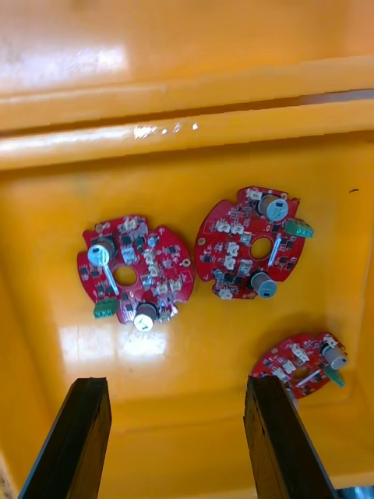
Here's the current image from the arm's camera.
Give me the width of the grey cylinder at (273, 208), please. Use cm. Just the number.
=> 2.0
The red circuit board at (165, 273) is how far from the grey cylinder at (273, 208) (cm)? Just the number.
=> 9.3
